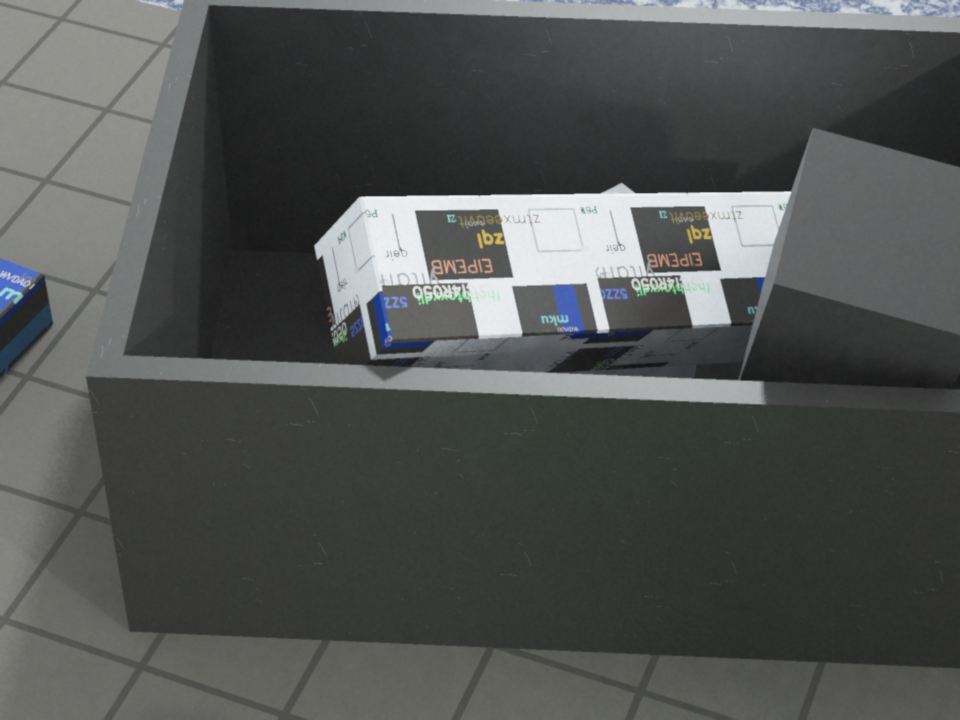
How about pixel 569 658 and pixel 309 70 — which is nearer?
pixel 569 658

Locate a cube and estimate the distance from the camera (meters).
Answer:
[862, 272], 0.609 meters

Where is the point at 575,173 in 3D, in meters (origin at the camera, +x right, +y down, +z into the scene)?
(0.036, -0.071, 0.791)

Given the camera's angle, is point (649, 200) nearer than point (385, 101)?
Yes

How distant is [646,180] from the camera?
0.79 metres

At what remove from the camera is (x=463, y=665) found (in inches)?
26.93

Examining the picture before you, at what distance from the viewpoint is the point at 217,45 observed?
757mm

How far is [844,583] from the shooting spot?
65.8 centimetres

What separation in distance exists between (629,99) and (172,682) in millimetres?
269

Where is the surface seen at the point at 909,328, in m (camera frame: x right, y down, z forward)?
(0.125, -0.009, 0.604)

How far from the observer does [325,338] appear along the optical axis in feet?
2.60

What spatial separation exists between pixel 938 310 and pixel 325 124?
10.68 inches

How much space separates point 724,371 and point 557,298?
0.16 m

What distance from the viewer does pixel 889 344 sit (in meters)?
0.61

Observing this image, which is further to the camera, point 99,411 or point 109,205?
point 109,205

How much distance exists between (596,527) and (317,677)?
0.359 feet

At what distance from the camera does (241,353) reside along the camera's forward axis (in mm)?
784

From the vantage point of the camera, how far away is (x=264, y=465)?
2.074 ft
